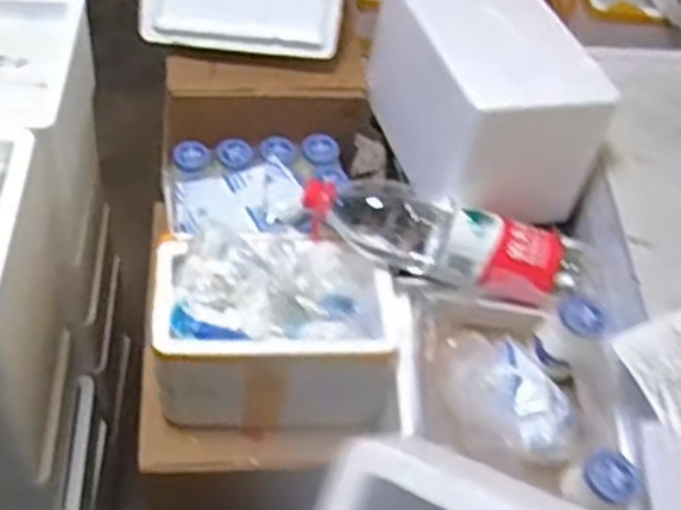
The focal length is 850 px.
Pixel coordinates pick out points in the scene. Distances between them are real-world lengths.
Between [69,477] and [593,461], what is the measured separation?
2.198 ft

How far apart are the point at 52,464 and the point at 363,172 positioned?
106.3 centimetres

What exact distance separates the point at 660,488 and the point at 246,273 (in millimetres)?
436

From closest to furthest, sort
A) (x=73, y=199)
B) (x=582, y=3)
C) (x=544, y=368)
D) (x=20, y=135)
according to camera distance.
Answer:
(x=20, y=135) → (x=544, y=368) → (x=73, y=199) → (x=582, y=3)

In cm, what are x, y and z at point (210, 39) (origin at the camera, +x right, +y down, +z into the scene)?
(-17.0, -27.9, 108.8)

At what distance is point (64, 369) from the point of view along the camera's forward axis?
1.068 meters

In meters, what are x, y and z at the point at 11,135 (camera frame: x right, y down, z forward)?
(-0.317, -0.115, 0.791)

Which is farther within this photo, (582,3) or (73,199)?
(582,3)

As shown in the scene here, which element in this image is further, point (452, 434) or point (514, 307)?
point (514, 307)

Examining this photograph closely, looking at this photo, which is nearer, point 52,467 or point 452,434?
point 452,434

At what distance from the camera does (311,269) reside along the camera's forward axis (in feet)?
3.001

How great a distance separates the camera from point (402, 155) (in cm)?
104.3

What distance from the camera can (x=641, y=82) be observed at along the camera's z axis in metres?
1.056

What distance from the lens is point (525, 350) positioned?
90.4 centimetres

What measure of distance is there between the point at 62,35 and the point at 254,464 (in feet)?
1.720

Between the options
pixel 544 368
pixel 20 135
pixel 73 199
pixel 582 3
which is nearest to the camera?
pixel 20 135

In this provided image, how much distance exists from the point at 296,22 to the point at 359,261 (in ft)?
1.094

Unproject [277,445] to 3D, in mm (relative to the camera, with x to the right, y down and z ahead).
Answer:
(-74, 220, 974)

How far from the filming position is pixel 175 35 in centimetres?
107.6

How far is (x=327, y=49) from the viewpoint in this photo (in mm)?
1083

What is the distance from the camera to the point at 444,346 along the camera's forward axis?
867mm

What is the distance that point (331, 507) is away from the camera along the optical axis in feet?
1.473

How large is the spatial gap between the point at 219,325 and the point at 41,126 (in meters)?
0.266
